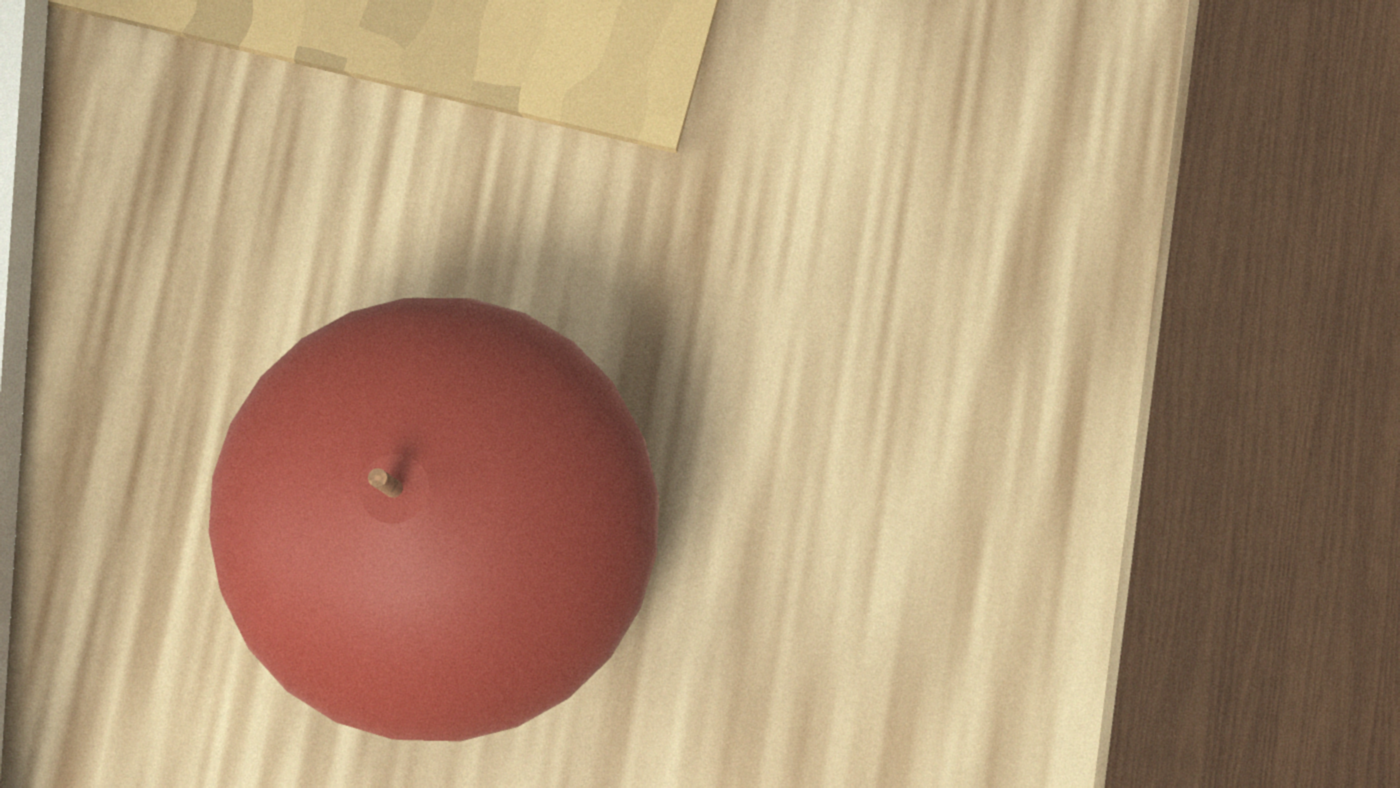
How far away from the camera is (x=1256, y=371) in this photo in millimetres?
1274

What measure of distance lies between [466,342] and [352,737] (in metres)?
0.082

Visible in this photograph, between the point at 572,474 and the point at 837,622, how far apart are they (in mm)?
68

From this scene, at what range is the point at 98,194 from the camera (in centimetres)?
34.5

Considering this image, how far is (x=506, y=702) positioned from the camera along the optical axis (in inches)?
11.04

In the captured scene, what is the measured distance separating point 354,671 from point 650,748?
2.57 inches

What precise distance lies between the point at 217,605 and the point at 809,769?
0.103 metres

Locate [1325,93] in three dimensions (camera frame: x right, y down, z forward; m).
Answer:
(0.417, -0.200, 1.307)

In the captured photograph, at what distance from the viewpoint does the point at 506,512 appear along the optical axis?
0.269m

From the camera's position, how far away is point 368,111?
345 mm

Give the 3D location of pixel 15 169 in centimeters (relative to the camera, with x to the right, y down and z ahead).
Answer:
(-11.7, -3.8, 33.4)

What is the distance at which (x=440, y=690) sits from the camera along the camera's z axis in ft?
0.900

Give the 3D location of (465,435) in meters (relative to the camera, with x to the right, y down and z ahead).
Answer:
(-0.032, 0.006, 0.271)

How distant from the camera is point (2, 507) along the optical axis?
0.326m

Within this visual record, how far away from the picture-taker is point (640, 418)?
33.2cm

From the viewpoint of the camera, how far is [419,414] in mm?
271

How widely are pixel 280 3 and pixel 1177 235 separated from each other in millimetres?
1025

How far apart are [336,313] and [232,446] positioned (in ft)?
0.195
